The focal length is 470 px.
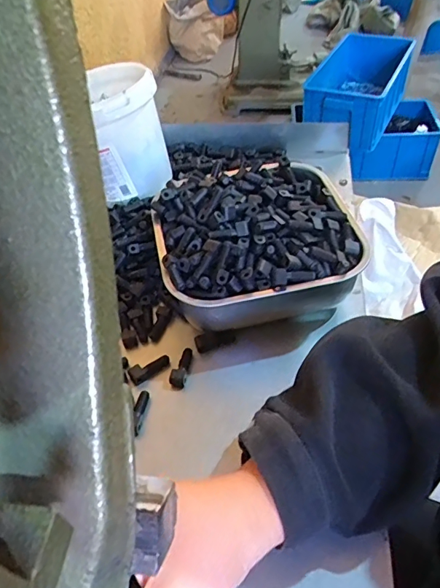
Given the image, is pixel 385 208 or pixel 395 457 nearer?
pixel 395 457

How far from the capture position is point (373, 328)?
1.151 feet

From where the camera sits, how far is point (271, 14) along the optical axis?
222.3 centimetres

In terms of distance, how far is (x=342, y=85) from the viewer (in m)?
2.069

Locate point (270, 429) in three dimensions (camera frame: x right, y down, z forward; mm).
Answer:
(30, 81, 281)

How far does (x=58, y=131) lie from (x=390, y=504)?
0.268m

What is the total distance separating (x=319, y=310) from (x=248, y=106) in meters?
2.253

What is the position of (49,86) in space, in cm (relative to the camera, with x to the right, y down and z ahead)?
(-3.3, -4.0, 8.9)

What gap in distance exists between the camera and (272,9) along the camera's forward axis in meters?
2.193

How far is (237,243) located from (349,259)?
0.095 m

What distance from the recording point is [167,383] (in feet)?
1.277

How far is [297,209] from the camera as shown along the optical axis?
424 millimetres

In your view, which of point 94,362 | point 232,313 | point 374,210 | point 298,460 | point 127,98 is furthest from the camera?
point 374,210

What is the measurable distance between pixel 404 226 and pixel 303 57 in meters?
1.410

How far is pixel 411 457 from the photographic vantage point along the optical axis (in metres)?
0.270

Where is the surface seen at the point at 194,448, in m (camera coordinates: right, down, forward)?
(-0.019, 0.118, 0.358)

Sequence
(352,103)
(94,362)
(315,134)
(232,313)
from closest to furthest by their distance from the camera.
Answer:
(94,362)
(232,313)
(315,134)
(352,103)

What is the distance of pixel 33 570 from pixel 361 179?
209.9 centimetres

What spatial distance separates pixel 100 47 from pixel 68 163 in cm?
231.1

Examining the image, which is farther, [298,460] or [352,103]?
[352,103]

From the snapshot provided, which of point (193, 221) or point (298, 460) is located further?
point (193, 221)

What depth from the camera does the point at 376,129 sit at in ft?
5.787

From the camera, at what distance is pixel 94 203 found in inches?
4.12
